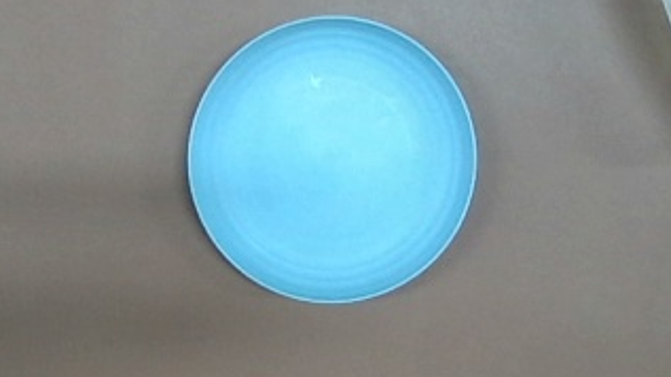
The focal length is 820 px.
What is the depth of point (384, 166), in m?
0.587
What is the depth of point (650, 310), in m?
0.604
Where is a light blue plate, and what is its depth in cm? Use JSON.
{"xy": [333, 157], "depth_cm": 58.7}
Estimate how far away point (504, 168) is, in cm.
59.0
